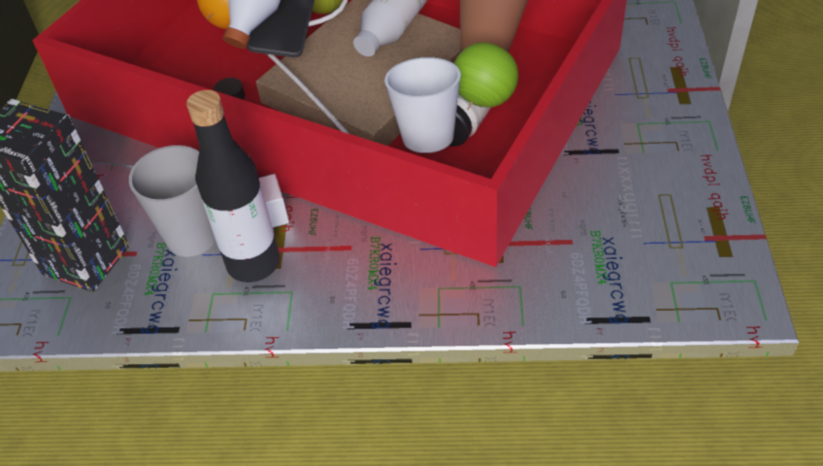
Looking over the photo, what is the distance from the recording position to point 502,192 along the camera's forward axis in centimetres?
90.0

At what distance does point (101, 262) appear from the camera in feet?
3.233

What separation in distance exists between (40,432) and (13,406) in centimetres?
9.4

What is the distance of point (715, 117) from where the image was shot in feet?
3.617

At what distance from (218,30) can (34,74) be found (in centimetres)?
148.0

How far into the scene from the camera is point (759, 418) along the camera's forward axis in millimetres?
1713

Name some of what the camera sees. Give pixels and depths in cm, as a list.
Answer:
- cup (426, 113): 97.1 cm
- box (56, 197): 89.1 cm

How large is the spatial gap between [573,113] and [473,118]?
0.388ft

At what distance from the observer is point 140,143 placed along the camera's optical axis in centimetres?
113.3

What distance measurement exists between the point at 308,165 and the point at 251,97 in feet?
0.715

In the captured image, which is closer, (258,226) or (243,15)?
(258,226)

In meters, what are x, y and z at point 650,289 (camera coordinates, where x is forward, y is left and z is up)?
(0.944, -0.247, -0.059)

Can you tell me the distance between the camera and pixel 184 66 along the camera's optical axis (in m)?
1.222

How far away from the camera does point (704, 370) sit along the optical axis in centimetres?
178.7

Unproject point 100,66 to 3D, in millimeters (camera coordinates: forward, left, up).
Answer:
(1056, 359, 192)

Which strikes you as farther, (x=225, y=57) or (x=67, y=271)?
(x=225, y=57)

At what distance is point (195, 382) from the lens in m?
1.841

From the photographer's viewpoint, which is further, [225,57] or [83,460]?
[83,460]
